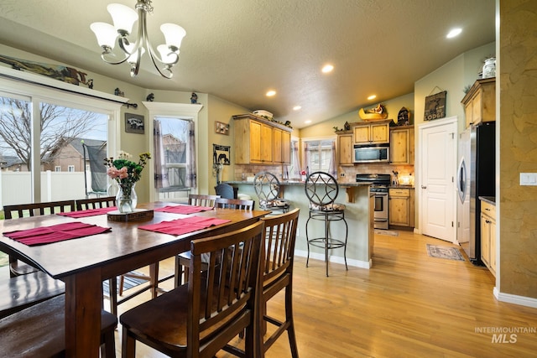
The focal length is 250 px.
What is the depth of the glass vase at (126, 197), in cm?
168.8
